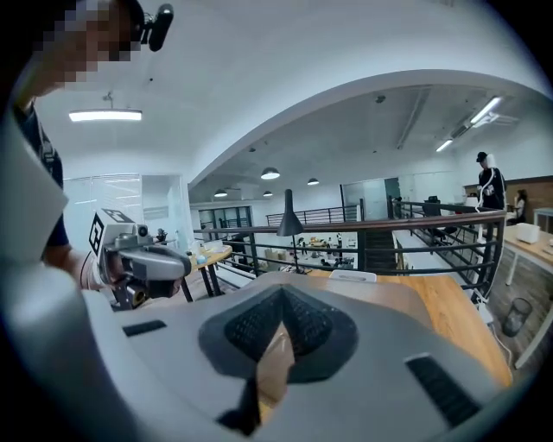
Which is further off, the point at (250, 135) or the point at (365, 208)?
point at (365, 208)
Which is further off, the point at (206, 132) or the point at (232, 125)?
point at (206, 132)
Which is further off, the point at (276, 110) or the point at (209, 161)?
point at (209, 161)
Work out how far the point at (257, 112) is from the camera's viewpoint. (in m) Number only.
1.25
Give an estimate of the distance between the point at (209, 161) and the point at (276, 110). (in m) Number only.
1.53
Quick check: how far is the point at (365, 208) from the point at (250, 135) in m? Number only.
6.68
Determine the distance from the point at (206, 132) to the point at (257, 112). (in m) Number only.
1.45
